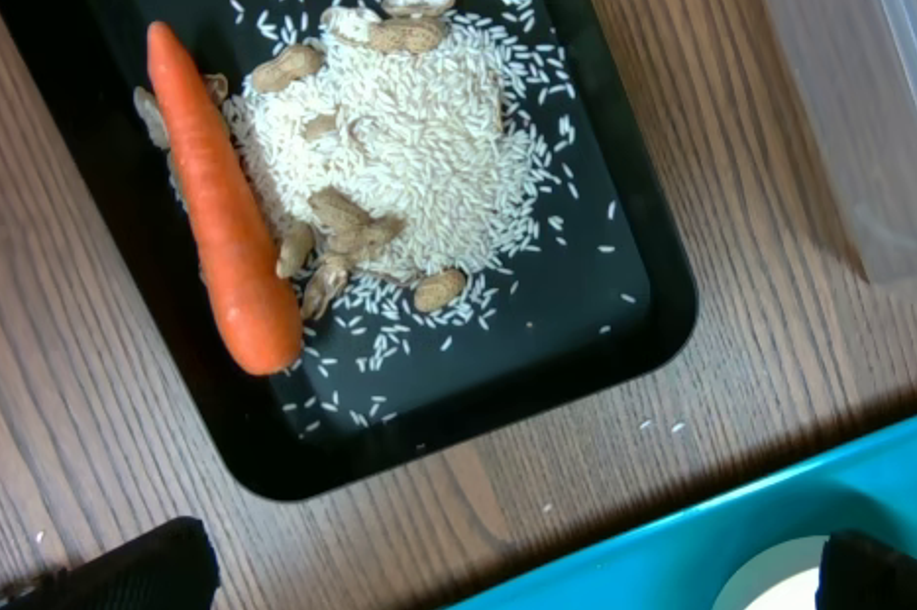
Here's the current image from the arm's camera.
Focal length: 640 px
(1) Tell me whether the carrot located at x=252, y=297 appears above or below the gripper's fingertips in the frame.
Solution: above
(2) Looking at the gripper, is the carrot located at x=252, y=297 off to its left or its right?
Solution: left
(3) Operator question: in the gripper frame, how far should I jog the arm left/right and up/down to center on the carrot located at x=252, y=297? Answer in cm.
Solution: left 9.9 cm, down 2.2 cm
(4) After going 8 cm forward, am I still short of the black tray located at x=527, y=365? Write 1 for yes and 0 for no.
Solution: 1
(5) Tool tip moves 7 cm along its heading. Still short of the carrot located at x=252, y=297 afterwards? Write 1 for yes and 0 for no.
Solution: 1
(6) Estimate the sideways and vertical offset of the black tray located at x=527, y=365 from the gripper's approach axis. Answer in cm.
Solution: right 0.4 cm, down 6.0 cm
